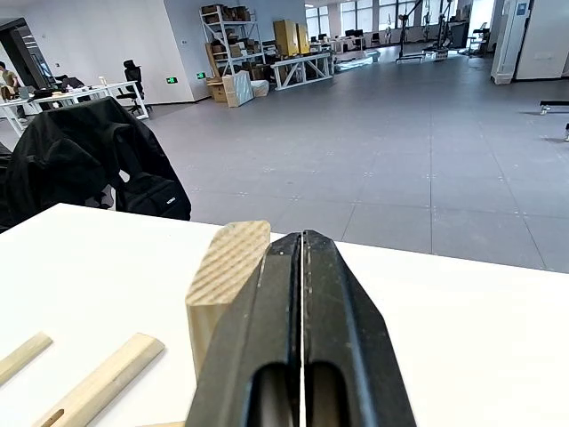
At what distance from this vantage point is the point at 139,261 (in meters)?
0.479

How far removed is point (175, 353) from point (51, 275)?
338 millimetres

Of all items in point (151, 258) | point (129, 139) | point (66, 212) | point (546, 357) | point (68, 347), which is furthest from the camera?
point (129, 139)

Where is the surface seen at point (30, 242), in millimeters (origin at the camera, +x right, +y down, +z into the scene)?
(-578, 37, 586)

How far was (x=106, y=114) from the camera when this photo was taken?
3.280 ft

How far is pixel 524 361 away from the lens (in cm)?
26.3

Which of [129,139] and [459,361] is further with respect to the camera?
[129,139]

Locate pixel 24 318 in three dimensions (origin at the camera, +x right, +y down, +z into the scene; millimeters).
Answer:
(-405, 138, 399)

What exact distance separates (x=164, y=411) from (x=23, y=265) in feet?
1.557

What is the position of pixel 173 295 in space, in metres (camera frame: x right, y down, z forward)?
(-0.180, 0.103, 0.397)

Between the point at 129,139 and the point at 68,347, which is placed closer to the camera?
the point at 68,347

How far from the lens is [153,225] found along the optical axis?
57.6 cm

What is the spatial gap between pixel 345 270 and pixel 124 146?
1229mm

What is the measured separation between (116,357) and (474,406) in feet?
1.189

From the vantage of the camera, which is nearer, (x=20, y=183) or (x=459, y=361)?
(x=459, y=361)

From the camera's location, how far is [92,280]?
451 millimetres

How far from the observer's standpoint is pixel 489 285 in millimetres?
341

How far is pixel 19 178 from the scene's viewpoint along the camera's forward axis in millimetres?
856

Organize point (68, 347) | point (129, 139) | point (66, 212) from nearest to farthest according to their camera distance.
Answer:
point (68, 347) < point (66, 212) < point (129, 139)

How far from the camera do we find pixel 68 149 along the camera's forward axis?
885 millimetres

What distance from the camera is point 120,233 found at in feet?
1.862

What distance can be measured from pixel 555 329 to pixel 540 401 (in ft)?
0.295

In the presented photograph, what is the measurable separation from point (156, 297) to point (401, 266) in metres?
0.361
